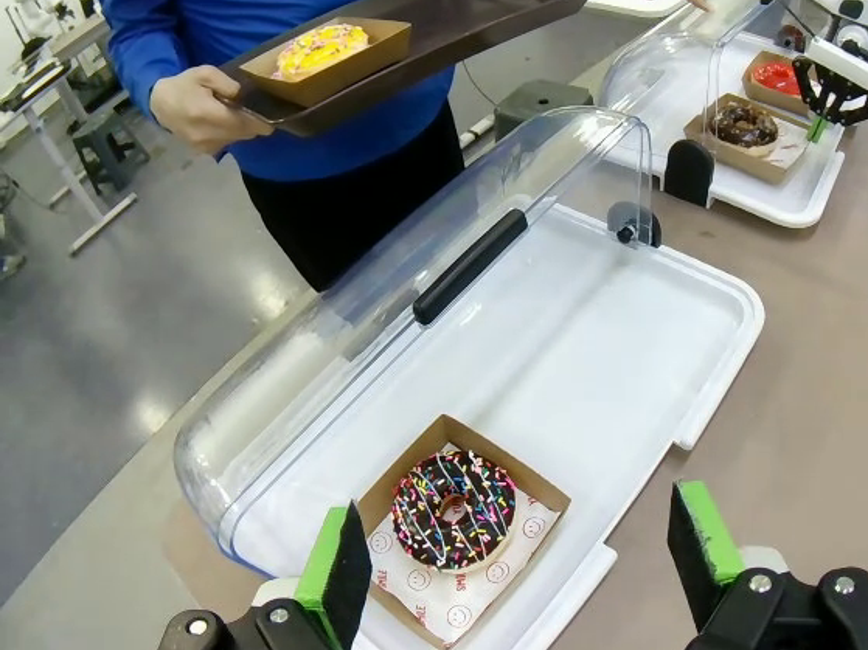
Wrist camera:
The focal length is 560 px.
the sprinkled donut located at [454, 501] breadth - 9.2 centimetres
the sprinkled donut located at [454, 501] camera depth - 39.7 centimetres
